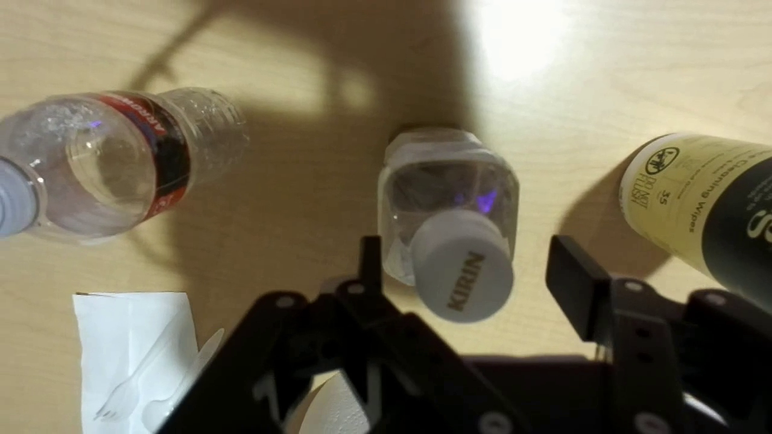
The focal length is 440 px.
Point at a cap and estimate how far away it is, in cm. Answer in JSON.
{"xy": [17, 191], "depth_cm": 14.7}
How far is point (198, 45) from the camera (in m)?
0.316
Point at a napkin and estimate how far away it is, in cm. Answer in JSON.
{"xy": [124, 320], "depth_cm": 37.9}
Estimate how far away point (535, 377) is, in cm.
9.2
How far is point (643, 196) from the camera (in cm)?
30.4
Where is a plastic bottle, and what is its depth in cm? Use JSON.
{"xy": [108, 152], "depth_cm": 18.0}
